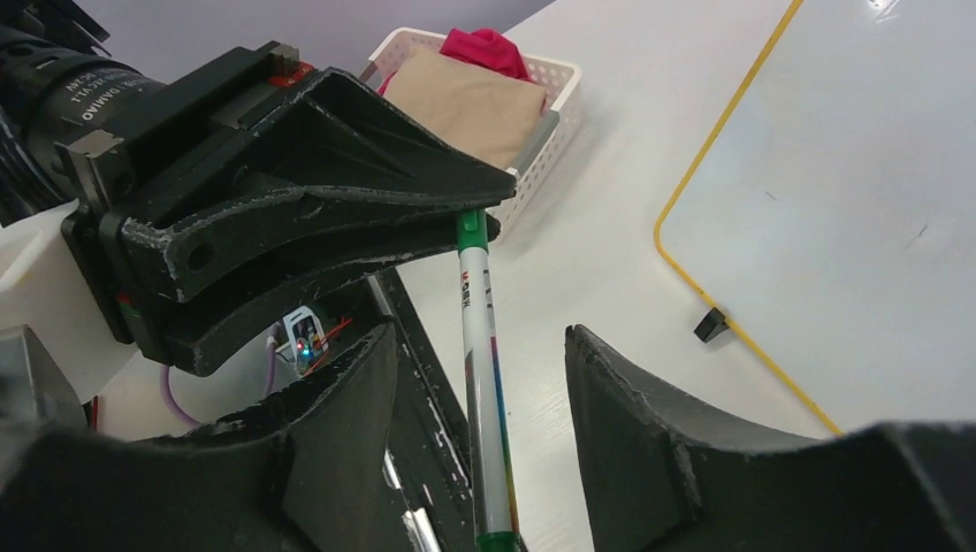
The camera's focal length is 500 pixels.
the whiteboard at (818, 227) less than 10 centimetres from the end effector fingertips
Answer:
No.
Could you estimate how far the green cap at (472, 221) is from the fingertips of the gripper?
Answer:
4.7 centimetres.
